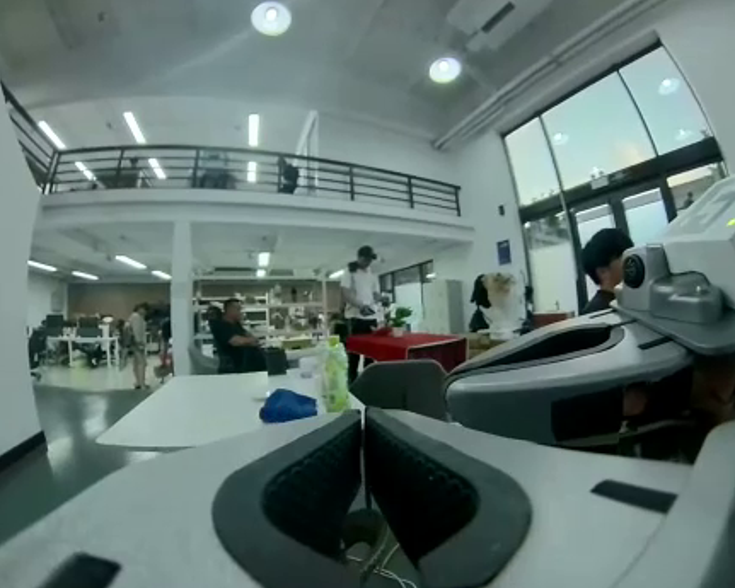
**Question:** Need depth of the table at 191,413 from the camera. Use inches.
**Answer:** 25.0 in

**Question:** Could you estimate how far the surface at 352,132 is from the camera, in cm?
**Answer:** 472.1 cm

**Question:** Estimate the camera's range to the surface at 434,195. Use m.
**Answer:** 5.345 m

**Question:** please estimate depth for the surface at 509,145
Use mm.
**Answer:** 4596 mm

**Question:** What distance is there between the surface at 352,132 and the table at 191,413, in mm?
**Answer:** 5507 mm

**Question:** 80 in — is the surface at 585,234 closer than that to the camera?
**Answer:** no

